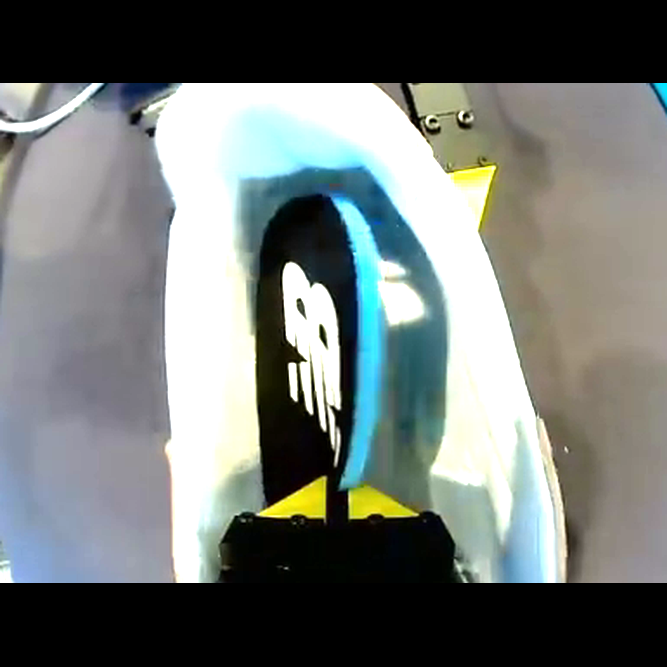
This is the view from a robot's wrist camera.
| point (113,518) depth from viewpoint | 18.4 centimetres |
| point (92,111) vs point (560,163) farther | Point (92,111) |
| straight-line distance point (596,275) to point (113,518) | 31.3 centimetres |
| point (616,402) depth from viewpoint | 13.5 centimetres |
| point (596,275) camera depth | 14.3 centimetres |
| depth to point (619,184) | 14.3 centimetres |
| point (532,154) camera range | 15.5 centimetres |
